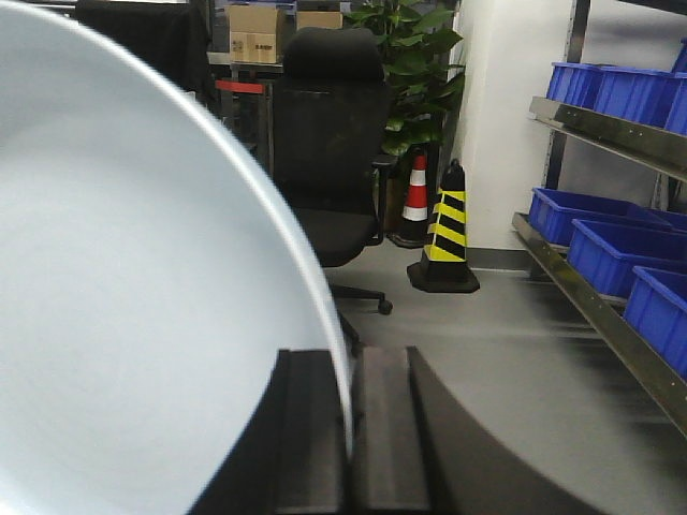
Q1. How far into the scene is the white plate at (130,279), counting from the camera?
A1. 0.15 metres

Q2. Work out how far the spot at pixel (490,92) is from the white plate at (130,279).
A2. 2.56 metres

Q3. What's the depth to the spot at pixel (490,92)?
A3. 2.50 metres

Q4. Estimate the distance from the camera to the spot at pixel (598,116).
A4. 1.75 metres

Q5. Can you tell how far the spot at pixel (468,140) is from the camera?
A5. 2.70 metres

Q6. Camera-to-spot at pixel (373,223) range?
A6. 2.06 metres

